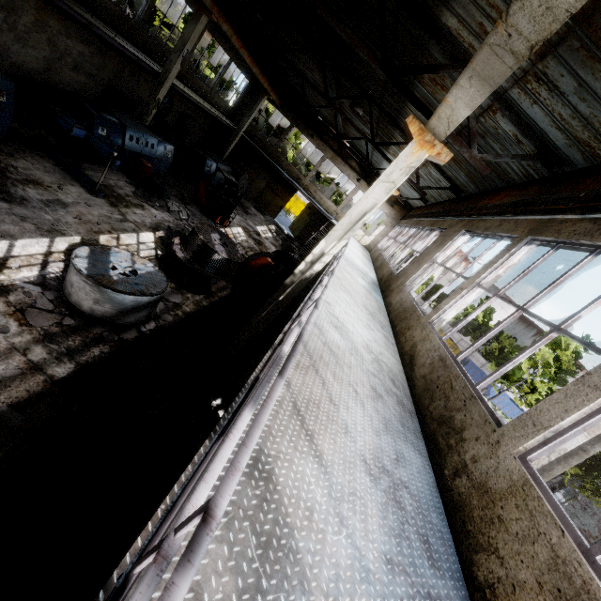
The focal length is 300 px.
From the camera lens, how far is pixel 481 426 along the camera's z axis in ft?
11.7

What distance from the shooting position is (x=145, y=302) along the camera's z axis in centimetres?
701

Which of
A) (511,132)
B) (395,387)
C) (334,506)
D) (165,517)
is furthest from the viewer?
(511,132)

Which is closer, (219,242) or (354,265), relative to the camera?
(219,242)

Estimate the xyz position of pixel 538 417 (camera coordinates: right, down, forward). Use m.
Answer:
(2.45, 1.20, 3.10)

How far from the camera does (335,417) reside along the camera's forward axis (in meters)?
3.02

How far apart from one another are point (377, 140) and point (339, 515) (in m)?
20.3

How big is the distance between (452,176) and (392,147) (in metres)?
5.33

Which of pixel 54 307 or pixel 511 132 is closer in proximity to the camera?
pixel 54 307

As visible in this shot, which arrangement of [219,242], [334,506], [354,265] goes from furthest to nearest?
[354,265], [219,242], [334,506]

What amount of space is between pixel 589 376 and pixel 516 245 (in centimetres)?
408

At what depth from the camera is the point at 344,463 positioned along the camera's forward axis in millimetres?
2574

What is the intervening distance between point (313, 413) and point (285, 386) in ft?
1.19

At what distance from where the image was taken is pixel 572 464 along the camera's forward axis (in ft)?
22.7

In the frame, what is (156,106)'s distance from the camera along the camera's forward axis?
1641 centimetres

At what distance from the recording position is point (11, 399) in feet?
15.6

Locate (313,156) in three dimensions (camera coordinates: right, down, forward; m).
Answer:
(2.09, -23.76, 49.53)

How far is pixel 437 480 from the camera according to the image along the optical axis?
11.5ft

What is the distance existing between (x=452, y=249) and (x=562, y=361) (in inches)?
915

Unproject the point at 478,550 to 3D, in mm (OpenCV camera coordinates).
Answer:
(1558, 2191, 2631)

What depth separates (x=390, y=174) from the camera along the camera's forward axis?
21.8 feet

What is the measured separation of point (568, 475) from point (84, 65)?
33325 millimetres
